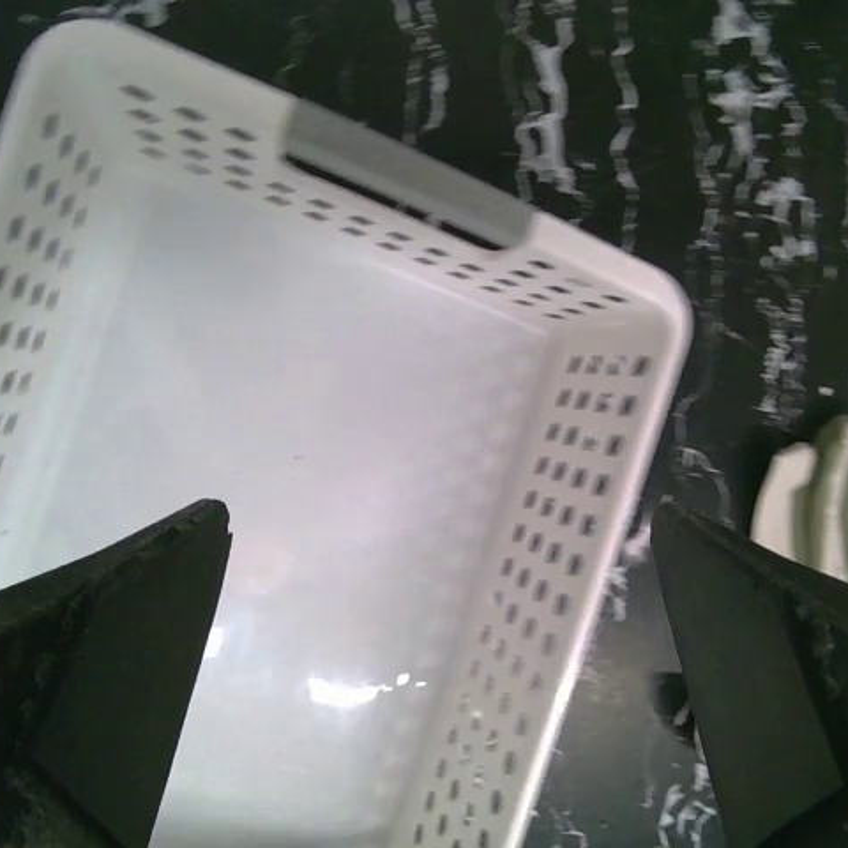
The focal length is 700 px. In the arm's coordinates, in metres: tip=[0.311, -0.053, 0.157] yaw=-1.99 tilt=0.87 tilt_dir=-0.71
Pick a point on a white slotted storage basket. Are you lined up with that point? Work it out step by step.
White slotted storage basket: at (218, 292)
Going straight down, the gripper lands at: (333, 458)
Gap right in the image ≈ -0.045 m
Gap up in the image ≈ 0.066 m
Image right, in the arm's axes = (cos(yaw), sin(yaw)) = (cos(-1.99), sin(-1.99)) = (-0.407, -0.913)
Image up, in the arm's axes = (-sin(yaw), cos(yaw)) = (0.913, -0.407)
Move = gap right * image right + gap up * image up = -0.045 * (-0.407, -0.913) + 0.066 * (0.913, -0.407) = (0.079, 0.014) m
New position = tip + move = (0.311, -0.053) + (0.079, 0.014) = (0.390, -0.039) m
Length of the move = sqrt(0.079^2 + 0.014^2) = 0.080 m
Lined up (within 0.02 m)? 0.080 >= 0.02, so no
